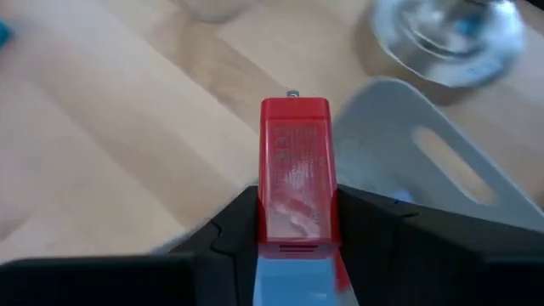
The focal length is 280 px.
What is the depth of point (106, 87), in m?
0.240
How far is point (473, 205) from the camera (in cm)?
16.6
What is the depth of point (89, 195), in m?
0.213
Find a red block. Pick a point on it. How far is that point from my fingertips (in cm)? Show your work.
Where the fingertips would meet: at (297, 198), depth ~ 10.9 cm
Red block: at (299, 235), depth ~ 8.6 cm
Forward = object depth - fingertip depth = 8.6 - 10.9 = -2.3 cm
Right of the fingertips ~ -0.2 cm
Down from the fingertips ~ 0.8 cm
Total distance = sqrt(forward**2 + right**2 + down**2) = sqrt((-2.3)**2 + (-0.2)**2 + 0.8**2) = 2.4 cm
